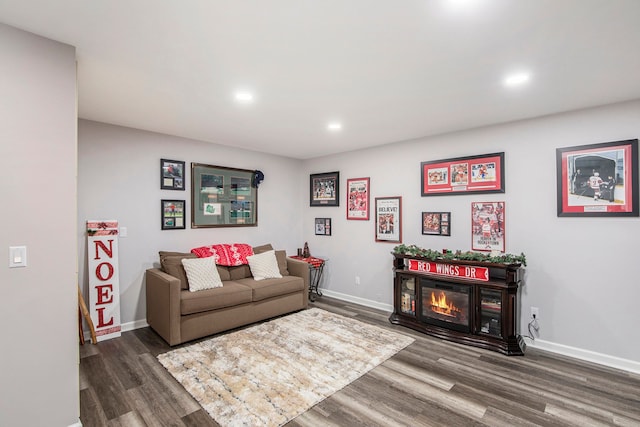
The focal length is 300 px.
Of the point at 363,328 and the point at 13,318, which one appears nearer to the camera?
the point at 13,318

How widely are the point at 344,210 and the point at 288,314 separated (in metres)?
1.95

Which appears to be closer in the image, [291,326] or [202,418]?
[202,418]

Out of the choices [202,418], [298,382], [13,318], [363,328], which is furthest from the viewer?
[363,328]

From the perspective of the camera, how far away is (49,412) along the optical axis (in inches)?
73.2

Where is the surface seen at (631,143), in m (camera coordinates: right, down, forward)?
(2.93, -0.66, 2.83)

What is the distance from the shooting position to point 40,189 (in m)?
1.85

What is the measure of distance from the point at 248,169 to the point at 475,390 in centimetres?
418

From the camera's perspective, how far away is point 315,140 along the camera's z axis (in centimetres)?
440

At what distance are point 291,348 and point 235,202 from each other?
8.28ft

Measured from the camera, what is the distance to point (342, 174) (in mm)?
5242

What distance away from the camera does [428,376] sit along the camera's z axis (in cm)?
271

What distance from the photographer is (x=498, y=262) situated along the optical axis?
3254mm

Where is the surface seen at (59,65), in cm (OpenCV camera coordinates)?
(-167, -95, 193)

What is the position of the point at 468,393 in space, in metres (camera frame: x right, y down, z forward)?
(1.21, 1.47, 2.46)

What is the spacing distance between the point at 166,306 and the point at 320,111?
2.69 meters

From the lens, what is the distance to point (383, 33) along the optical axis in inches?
71.6

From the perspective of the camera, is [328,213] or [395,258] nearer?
[395,258]

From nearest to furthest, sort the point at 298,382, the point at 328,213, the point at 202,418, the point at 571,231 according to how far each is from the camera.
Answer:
1. the point at 202,418
2. the point at 298,382
3. the point at 571,231
4. the point at 328,213

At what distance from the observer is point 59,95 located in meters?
1.91

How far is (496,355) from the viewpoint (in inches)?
124

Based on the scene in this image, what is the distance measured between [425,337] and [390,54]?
3086 millimetres

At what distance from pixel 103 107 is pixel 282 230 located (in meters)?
3.24
